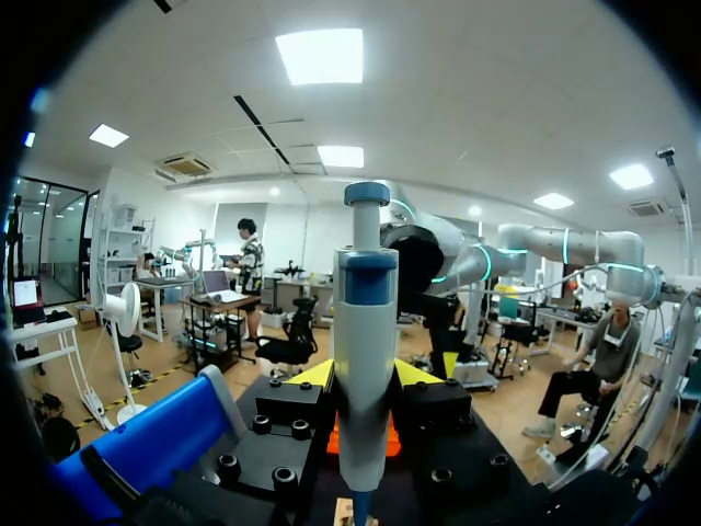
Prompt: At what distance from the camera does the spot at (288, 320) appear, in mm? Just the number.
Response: 3653

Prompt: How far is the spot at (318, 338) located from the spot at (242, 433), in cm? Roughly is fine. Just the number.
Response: 345

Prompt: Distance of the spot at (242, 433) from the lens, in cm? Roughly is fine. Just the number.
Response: 20

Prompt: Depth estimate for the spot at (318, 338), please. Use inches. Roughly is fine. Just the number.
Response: 138

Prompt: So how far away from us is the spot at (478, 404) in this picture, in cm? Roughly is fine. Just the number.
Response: 170

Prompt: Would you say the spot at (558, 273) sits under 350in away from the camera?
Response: Yes.

